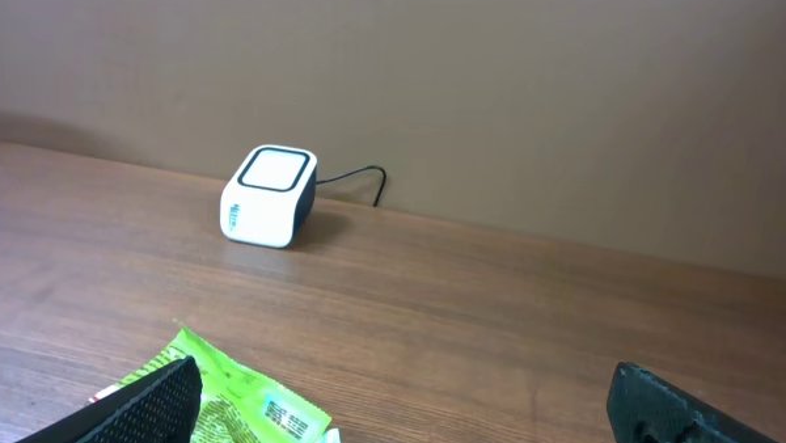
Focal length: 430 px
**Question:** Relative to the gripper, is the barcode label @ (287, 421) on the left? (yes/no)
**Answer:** yes

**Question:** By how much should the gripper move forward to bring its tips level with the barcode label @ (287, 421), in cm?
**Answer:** The axial distance from the jaws to the barcode label @ (287, 421) is 11.6 centimeters.

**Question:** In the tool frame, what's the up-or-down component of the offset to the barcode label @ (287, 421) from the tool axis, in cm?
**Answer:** Relative to where the jaws point in the wrist view, the barcode label @ (287, 421) is 14.9 centimeters down.

